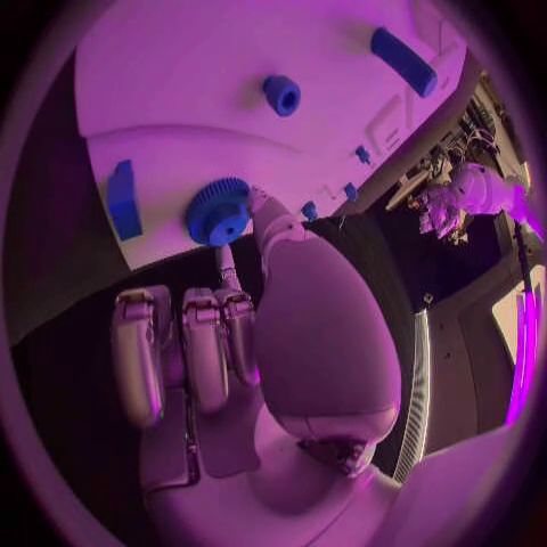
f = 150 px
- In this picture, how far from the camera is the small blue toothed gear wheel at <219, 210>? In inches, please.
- About 4.2 inches.
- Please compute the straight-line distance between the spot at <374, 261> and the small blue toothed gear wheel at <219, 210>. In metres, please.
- That's roughly 1.666 metres.
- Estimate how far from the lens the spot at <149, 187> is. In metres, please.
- About 0.068 metres.
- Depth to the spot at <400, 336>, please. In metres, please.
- Somewhere near 1.169 metres.
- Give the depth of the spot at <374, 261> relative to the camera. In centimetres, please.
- About 135.4 centimetres.
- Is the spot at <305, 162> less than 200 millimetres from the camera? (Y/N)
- Y
